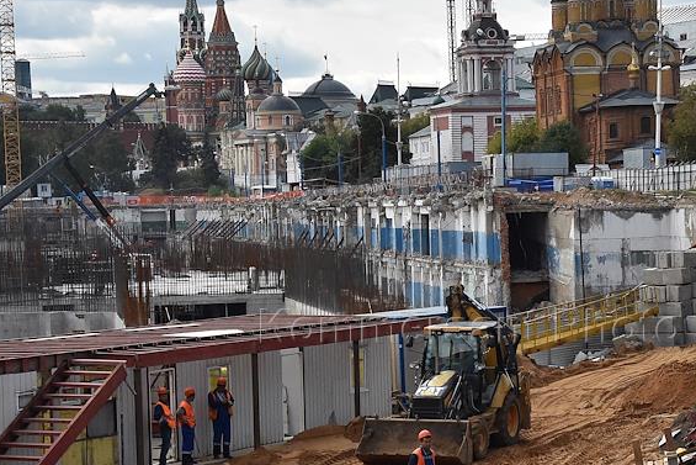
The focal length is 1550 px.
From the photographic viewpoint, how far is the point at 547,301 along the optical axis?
5733cm

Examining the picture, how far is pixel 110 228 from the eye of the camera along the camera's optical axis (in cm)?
6860

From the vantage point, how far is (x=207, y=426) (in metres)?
28.7

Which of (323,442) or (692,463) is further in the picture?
(323,442)

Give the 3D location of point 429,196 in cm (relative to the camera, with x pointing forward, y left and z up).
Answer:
(6959, -364, 159)

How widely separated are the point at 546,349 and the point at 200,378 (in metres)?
15.5

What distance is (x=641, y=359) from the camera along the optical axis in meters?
37.0

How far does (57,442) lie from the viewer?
2455 centimetres

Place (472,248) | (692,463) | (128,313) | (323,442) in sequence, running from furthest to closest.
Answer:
(472,248)
(128,313)
(323,442)
(692,463)

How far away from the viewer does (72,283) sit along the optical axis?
185 feet

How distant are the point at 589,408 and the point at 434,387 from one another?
6726mm

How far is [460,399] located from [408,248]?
45.8 m

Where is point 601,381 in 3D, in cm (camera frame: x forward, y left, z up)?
(3476, -574, -337)

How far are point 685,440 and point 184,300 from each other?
36851mm

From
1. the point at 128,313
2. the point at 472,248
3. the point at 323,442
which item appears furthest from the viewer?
the point at 472,248

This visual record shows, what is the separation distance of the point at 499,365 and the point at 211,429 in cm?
548

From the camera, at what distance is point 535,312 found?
46.3 m

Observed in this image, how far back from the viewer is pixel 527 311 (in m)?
50.0

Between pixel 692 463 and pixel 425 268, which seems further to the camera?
pixel 425 268

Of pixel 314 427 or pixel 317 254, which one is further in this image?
pixel 317 254

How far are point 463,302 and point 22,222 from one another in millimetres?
52556

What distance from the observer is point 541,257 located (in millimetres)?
61637

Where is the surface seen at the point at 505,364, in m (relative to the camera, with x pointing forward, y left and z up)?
(27.79, -2.83, -2.37)
